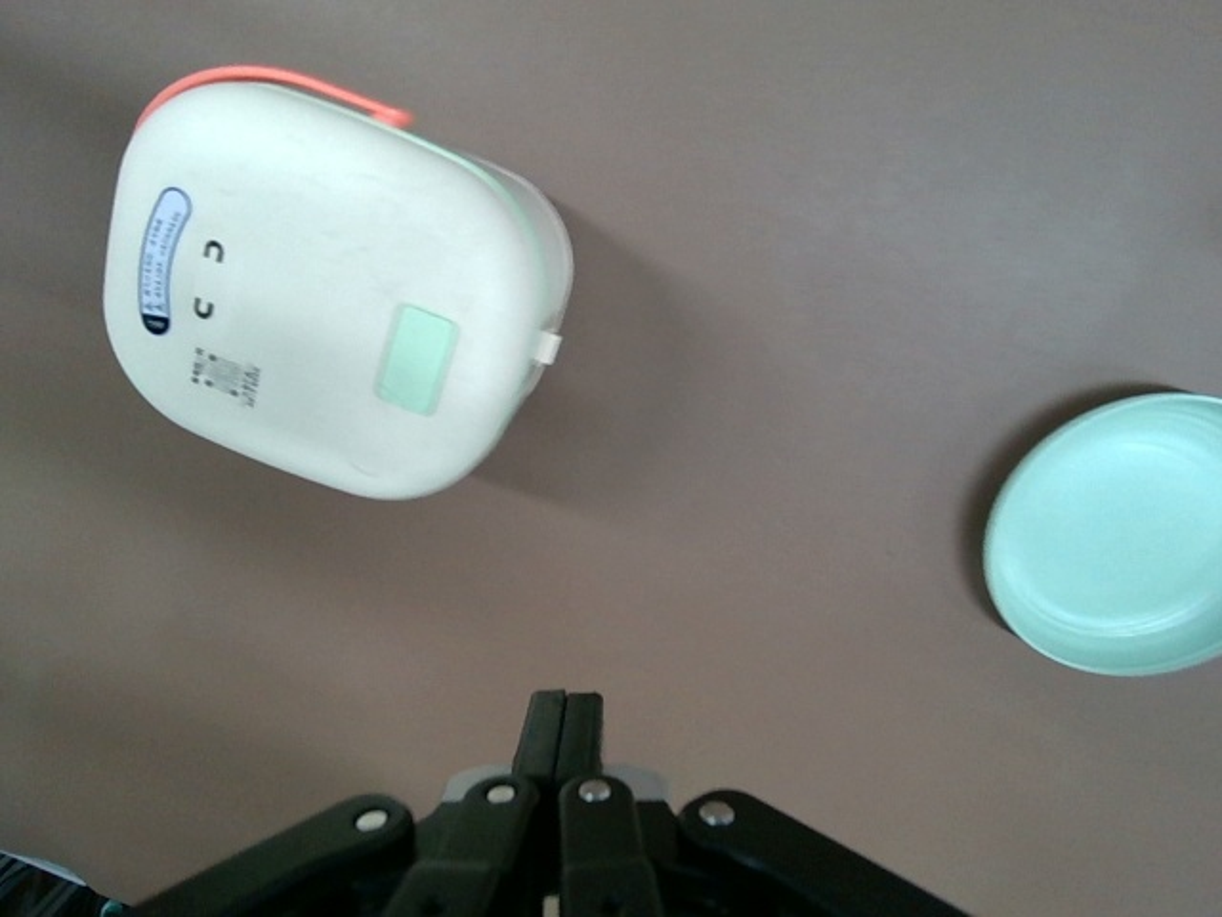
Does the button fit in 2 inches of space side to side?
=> Yes
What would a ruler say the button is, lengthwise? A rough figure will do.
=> 2 inches
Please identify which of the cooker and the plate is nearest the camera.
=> The cooker
